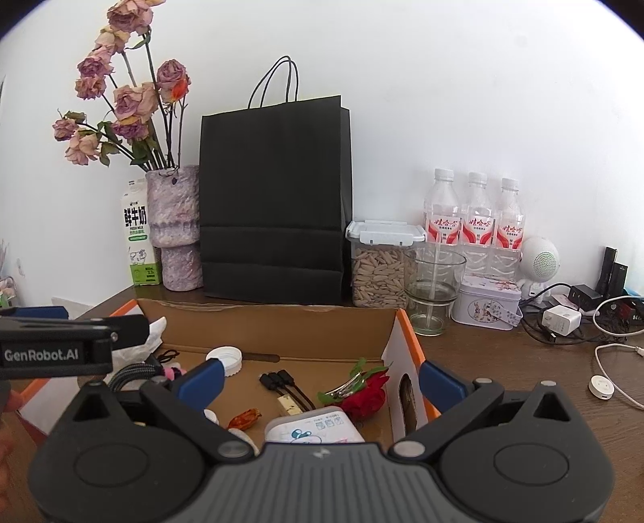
In this image, the depth of the seed jar at (378, 269) is roughly 44.4 centimeters.
In this image, the depth of the silver clip at (342, 388) is roughly 25.3 centimeters.
In this image, the depth of the tin at (487, 302) is roughly 39.4 centimeters.
In this image, the depth of the orange scrap at (243, 419) is roughly 24.0 centimeters.
In this image, the depth of the tissue pack at (314, 428) is roughly 18.8 centimeters.
